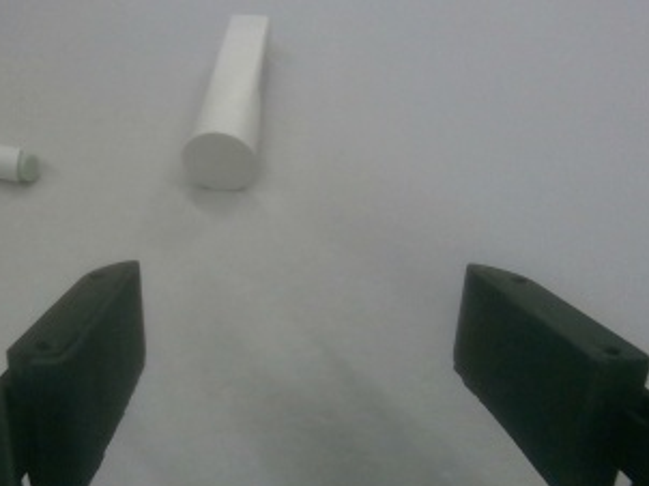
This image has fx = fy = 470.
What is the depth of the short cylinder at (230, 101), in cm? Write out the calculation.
Physical size ≈ 2.2 cm
Edges: (203, 99), (261, 104)
Size in the image = √((261 − 203)² + (104 − 99)²) = 58 px
Distance = focal length × physical size ÷ size in the image = 470 × 2.2 ÷ 58 = 17.8 cm
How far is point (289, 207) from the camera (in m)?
0.17
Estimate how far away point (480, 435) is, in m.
0.13
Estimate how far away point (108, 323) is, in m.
0.08
